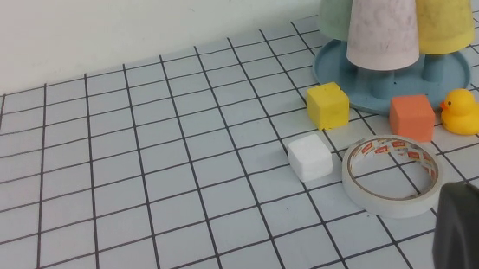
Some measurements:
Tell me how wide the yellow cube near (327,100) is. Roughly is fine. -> 5 cm
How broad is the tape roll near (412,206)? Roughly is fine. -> 9 cm
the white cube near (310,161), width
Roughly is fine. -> 4 cm
